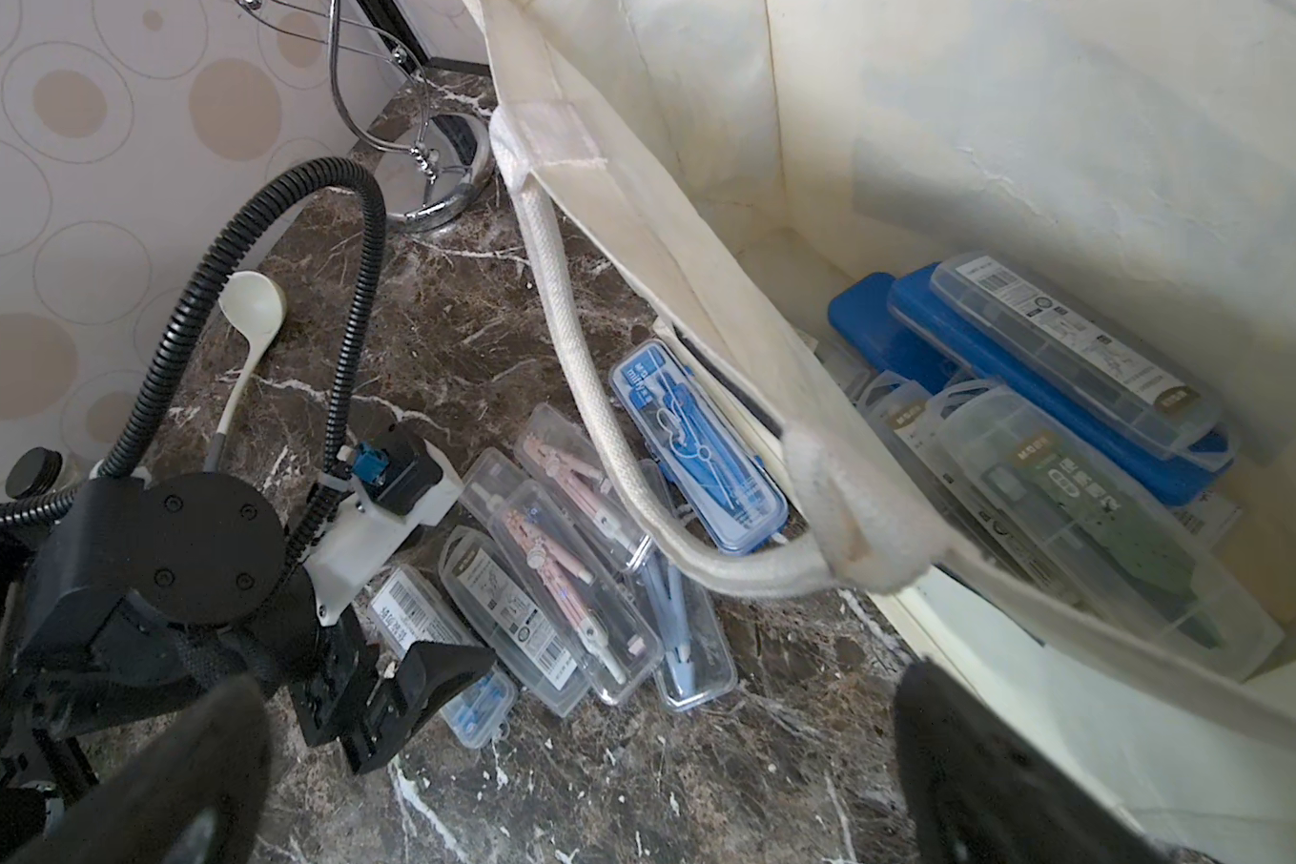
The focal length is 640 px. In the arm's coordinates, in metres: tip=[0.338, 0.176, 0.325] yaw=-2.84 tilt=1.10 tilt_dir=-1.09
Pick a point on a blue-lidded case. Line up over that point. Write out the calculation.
Blue-lidded case: pixel (736, 499)
Going straight down, the gripper lands at: (779, 784)
Offset right in the image ≈ -0.001 m
Offset up in the image ≈ 0.139 m
Image right, in the arm's axes = (cos(yaw), sin(yaw)) = (cos(-2.84), sin(-2.84)) = (-0.955, -0.297)
Image up, in the arm's axes = (-sin(yaw), cos(yaw)) = (0.297, -0.955)
Move = offset right · image right + offset up · image up = -0.001 · (-0.955, -0.297) + 0.139 · (0.297, -0.955) = (0.042, -0.132) m
Goal = tip + move = (0.338, 0.176) + (0.042, -0.132) = (0.380, 0.044) m
Distance to move = √(0.042² + (-0.132)²) = 0.139 m
Lined up before the move (within 0.02 m)? 0.139 ≥ 0.02, so no
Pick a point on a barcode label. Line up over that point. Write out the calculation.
Barcode label: pixel (514, 610)
Going straight down, the gripper lands at: (779, 784)
Offset right in the image ≈ -0.150 m
Offset up in the image ≈ 0.087 m
Image right, in the arm's axes = (cos(yaw), sin(yaw)) = (cos(-2.84), sin(-2.84)) = (-0.955, -0.297)
Image up, in the arm's axes = (-sin(yaw), cos(yaw)) = (0.297, -0.955)
Move = offset right · image right + offset up · image up = -0.150 · (-0.955, -0.297) + 0.087 · (0.297, -0.955) = (0.169, -0.039) m
Goal = tip + move = (0.338, 0.176) + (0.169, -0.039) = (0.507, 0.137) m
Distance to move = √(0.169² + (-0.039)²) = 0.173 m
Lined up before the move (within 0.02 m)? 0.173 ≥ 0.02, so no
